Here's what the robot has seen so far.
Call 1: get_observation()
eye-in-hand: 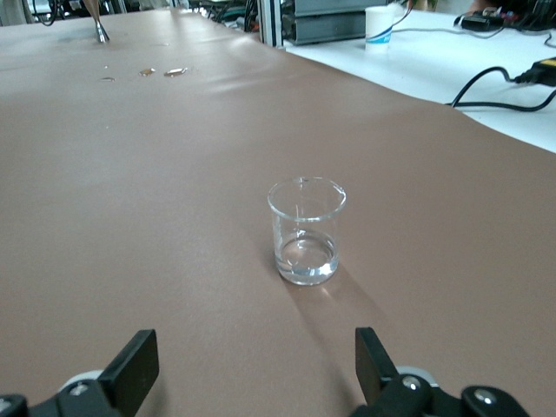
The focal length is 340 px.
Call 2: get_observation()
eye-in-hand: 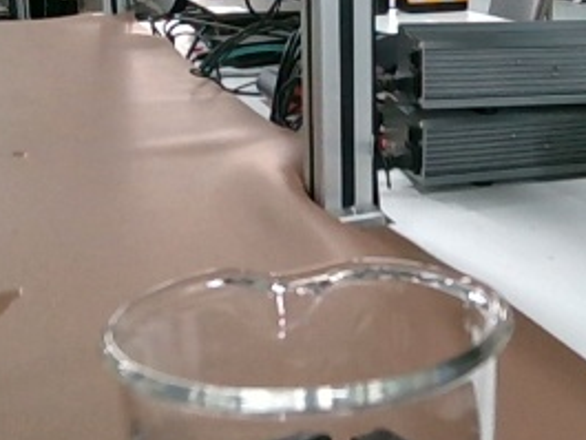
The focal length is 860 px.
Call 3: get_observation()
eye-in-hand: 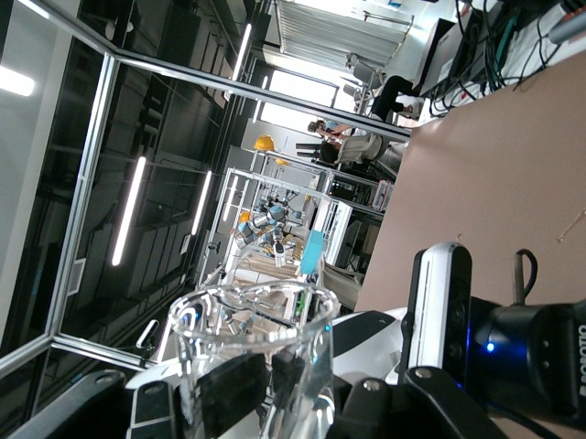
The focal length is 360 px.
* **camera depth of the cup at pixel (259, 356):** 0.10 m
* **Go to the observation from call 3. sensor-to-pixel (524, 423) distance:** 0.20 m
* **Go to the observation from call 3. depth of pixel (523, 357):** 0.19 m
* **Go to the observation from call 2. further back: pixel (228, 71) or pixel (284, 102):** pixel (228, 71)
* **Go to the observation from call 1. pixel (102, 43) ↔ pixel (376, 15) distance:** 0.79 m
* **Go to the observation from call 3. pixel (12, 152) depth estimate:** 2.22 m
